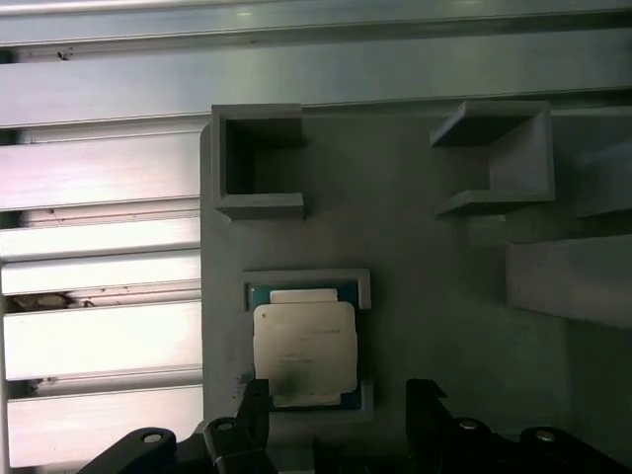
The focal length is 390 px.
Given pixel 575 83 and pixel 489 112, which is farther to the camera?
pixel 575 83

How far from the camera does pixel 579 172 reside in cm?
18.2

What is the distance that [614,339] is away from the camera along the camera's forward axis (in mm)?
183

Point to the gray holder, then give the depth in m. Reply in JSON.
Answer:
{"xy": [477, 203], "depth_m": 0.150}

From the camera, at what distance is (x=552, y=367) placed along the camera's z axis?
0.594ft

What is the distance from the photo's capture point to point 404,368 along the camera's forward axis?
17.9 centimetres

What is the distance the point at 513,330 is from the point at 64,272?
0.698ft

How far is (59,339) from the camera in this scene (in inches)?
7.17

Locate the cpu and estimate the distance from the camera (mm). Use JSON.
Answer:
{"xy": [304, 348], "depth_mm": 163}

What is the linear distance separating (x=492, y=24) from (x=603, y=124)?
0.073 meters

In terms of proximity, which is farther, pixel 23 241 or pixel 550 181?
pixel 23 241

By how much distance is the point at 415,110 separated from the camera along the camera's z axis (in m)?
0.191

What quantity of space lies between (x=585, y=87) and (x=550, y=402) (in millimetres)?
154

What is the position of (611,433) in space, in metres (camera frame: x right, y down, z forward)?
(0.139, 0.089, 0.181)

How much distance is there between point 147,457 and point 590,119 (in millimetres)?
225

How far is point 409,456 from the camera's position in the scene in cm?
17.8

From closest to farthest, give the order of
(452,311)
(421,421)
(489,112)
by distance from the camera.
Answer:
(421,421) < (489,112) < (452,311)

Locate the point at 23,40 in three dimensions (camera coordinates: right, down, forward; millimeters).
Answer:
(-141, -98, 188)

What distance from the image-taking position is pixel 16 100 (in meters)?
0.186
